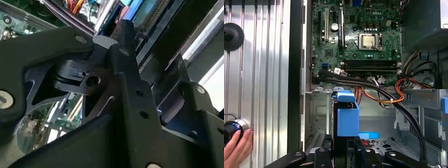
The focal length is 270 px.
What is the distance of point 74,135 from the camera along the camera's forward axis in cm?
7.6

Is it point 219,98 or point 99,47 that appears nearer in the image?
point 99,47

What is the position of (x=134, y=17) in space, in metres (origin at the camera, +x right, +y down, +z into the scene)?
(0.013, -0.038, 0.151)

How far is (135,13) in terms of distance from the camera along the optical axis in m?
0.15

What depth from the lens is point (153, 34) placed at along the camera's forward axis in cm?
13.9

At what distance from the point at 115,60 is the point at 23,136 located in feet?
1.28

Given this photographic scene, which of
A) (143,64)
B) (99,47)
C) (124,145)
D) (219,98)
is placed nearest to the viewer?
(124,145)

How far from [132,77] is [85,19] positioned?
22.3cm

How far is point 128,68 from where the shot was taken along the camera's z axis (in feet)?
0.35

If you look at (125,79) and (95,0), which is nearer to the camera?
(125,79)

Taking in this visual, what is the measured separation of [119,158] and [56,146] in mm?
17

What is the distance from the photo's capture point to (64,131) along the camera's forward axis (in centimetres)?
50.8

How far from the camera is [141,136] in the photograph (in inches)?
2.97

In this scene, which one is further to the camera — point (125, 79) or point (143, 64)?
point (143, 64)

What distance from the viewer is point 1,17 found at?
1.235ft

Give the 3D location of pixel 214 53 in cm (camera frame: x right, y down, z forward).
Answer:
(8.7, -2.6, 22.1)

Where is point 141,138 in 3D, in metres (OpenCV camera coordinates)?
(0.008, 0.015, 0.075)

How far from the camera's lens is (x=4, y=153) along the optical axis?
0.231 feet

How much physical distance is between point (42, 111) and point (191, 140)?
0.42m

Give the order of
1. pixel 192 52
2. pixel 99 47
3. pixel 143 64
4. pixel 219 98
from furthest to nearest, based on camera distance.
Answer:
pixel 219 98 > pixel 192 52 > pixel 143 64 > pixel 99 47

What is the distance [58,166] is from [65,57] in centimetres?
5.0

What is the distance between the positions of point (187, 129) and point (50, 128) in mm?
416

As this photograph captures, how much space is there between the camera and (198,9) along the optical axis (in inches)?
5.01
